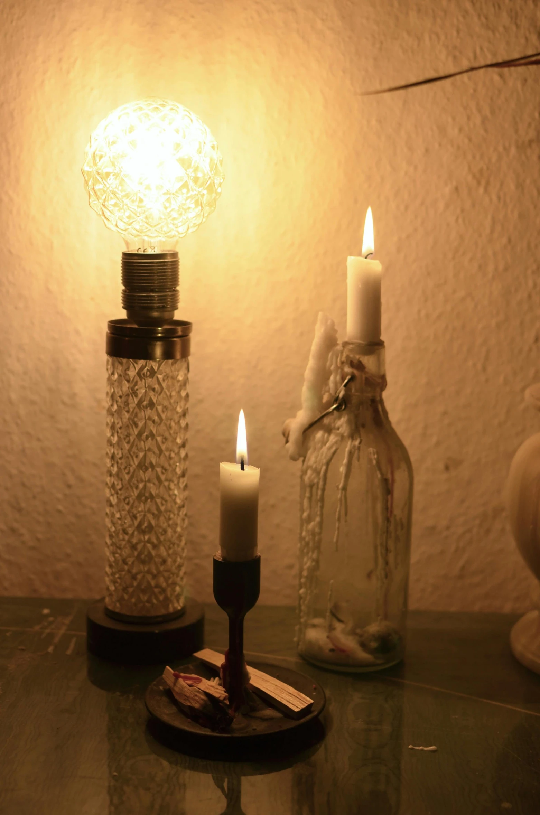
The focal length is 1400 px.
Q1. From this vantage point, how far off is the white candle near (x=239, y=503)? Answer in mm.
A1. Roughly 823 mm

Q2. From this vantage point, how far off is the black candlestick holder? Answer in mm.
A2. Roughly 834 mm

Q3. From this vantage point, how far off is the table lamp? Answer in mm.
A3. Roughly 928 mm

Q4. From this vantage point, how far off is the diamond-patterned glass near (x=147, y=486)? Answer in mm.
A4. Roughly 938 mm

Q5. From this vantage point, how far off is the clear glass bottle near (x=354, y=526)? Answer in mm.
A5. Roughly 931 mm

